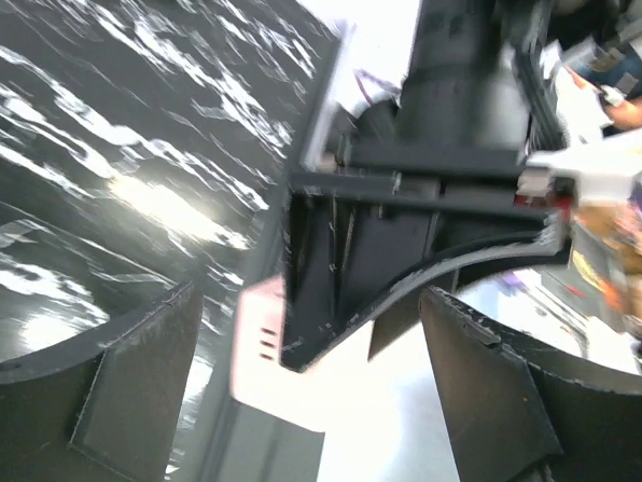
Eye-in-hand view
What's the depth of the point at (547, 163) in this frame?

The camera is 13.9 cm from the point at (547, 163).

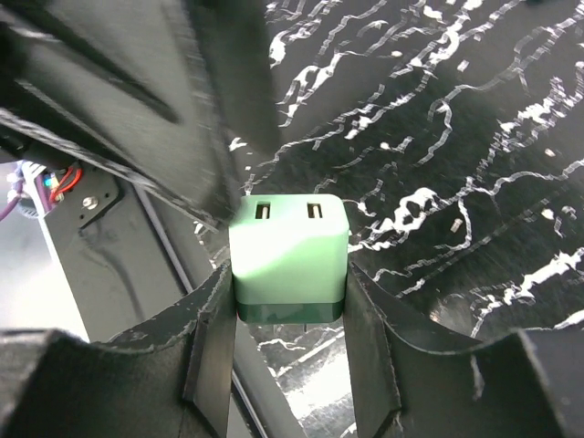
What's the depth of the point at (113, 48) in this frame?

The camera is 8.5 cm from the point at (113, 48).

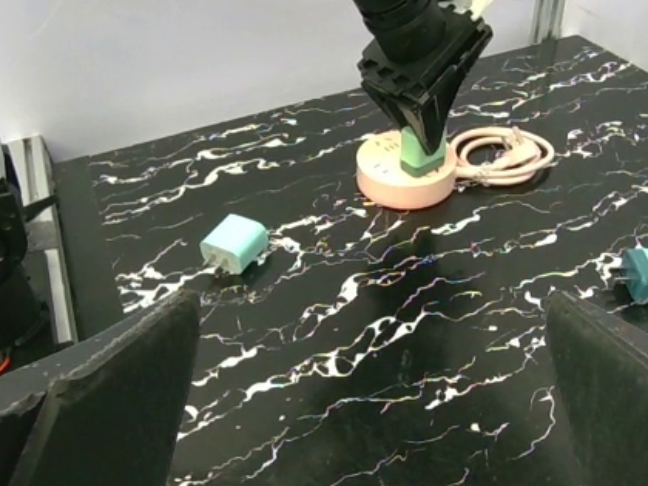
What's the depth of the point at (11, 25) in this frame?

The camera is 64.8 cm from the point at (11, 25).

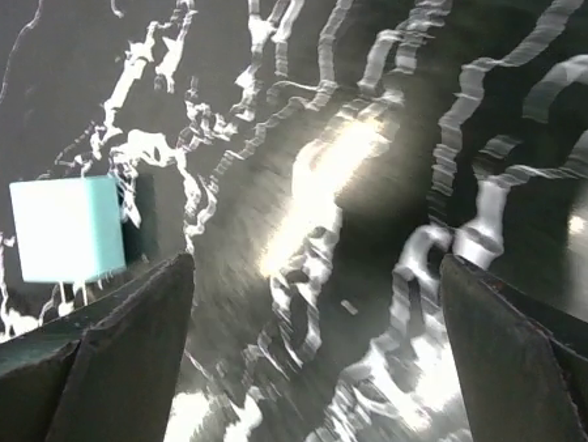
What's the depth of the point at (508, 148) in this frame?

The camera is 17.2 cm from the point at (508, 148).

